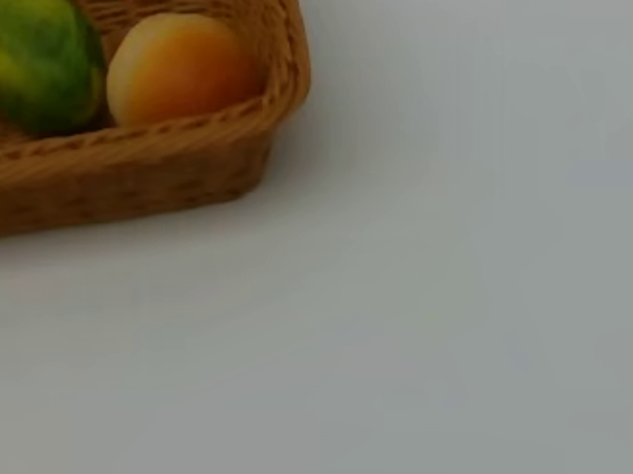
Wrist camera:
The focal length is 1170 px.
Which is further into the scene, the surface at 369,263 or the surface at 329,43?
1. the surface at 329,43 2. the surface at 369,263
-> 1. the surface at 329,43
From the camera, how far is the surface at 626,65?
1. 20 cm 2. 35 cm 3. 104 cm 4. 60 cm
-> 4. 60 cm
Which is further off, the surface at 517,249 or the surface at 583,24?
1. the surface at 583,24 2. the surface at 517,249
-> 1. the surface at 583,24
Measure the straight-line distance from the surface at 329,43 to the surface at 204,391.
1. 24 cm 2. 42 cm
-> 1. 24 cm
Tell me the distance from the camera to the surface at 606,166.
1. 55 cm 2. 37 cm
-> 1. 55 cm
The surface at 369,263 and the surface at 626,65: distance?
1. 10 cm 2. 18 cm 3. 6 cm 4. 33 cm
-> 2. 18 cm
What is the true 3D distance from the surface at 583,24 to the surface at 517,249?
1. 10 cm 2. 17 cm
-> 2. 17 cm
